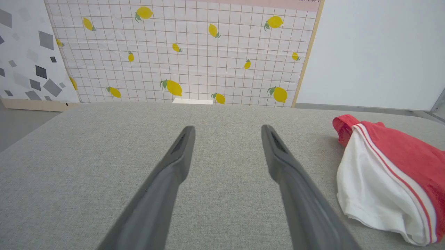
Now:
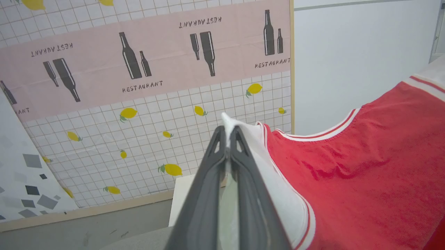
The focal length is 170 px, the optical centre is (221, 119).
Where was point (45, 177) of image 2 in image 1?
[55, 60]
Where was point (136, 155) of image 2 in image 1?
[142, 61]
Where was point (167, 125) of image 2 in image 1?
[178, 37]
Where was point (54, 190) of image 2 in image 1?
[61, 76]
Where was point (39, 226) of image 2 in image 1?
[41, 112]
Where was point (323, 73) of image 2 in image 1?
[349, 37]
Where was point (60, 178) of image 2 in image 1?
[68, 66]
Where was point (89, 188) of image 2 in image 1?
[93, 84]
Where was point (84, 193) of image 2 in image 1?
[87, 88]
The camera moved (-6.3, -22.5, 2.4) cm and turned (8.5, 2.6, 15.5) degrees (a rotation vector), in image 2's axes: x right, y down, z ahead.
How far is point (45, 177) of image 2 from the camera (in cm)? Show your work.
In image 1: (55, 60)
Lens distortion: too large to triangulate
Depth by eye: about 81.0 cm
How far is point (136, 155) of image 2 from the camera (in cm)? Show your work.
In image 1: (142, 61)
Lens distortion: small
With the camera's turn undone = (142, 61) rotated by (-8.5, -2.6, -15.5) degrees = (126, 110)
Parallax in y = 110 - 155 = -45 px
Pixels from centre = 110 - 119 = -9 px
Depth = (focal length * move down - pixels from centre * move ahead) / parallax = (170 * (-22.5) - (-9) * 2.4) / (-45) = (-3825 - (-21.6)) / (-45) = -3803.4 / (-45) = 84.5 cm
